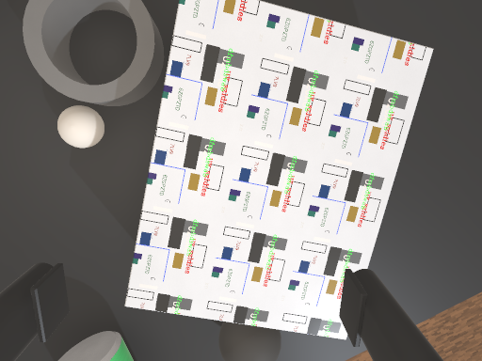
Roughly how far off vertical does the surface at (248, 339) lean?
About 53°
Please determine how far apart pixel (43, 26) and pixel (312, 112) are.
About 9.0 inches
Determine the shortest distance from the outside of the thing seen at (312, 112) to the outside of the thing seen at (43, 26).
About 0.8 inches
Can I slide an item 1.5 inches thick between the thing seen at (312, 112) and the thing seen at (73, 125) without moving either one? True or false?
True
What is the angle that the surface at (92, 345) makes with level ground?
About 90°
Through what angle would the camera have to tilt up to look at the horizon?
About 79°
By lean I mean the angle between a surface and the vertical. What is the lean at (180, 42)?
About 90°
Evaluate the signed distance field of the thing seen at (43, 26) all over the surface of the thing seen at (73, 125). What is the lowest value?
About 0.2 inches
